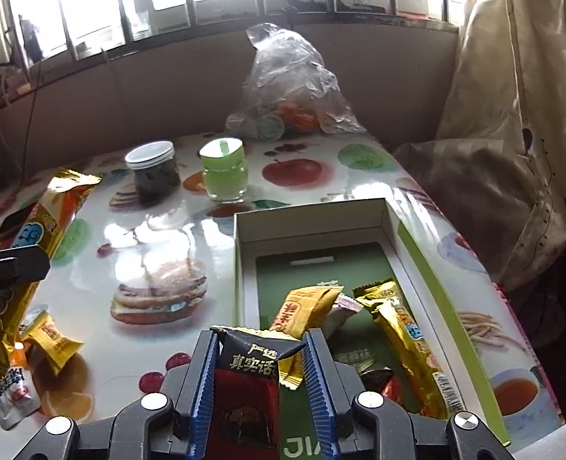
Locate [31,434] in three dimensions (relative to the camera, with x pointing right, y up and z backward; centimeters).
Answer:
(-19.4, -15.6, -15.5)

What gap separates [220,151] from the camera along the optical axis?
0.37m

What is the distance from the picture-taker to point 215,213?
37.4 centimetres

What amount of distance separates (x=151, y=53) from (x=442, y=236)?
24.29 inches

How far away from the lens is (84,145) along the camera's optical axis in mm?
614

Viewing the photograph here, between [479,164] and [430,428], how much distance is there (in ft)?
1.97

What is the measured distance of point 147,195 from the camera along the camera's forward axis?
420 mm

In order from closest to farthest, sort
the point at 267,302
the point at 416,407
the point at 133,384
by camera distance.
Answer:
the point at 416,407 < the point at 133,384 < the point at 267,302

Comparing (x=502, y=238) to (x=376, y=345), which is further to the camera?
(x=502, y=238)

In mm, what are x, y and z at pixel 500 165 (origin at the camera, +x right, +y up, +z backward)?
(414, 130, -506)

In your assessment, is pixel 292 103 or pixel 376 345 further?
pixel 292 103

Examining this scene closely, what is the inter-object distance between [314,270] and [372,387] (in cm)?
12.9

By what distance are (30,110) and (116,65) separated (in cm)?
24.1

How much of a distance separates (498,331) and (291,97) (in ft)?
1.43

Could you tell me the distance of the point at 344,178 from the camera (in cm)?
41.6

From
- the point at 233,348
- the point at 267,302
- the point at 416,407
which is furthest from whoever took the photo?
the point at 267,302

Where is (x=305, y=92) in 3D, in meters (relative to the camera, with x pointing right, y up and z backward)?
(0.038, 0.217, -0.476)

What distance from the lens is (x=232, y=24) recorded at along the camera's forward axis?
548 millimetres

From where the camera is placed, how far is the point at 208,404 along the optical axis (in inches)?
3.25

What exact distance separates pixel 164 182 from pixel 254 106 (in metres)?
0.22

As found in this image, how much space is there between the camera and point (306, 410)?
181 millimetres

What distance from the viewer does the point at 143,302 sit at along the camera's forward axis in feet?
0.87

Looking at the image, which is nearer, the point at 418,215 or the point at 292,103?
the point at 418,215
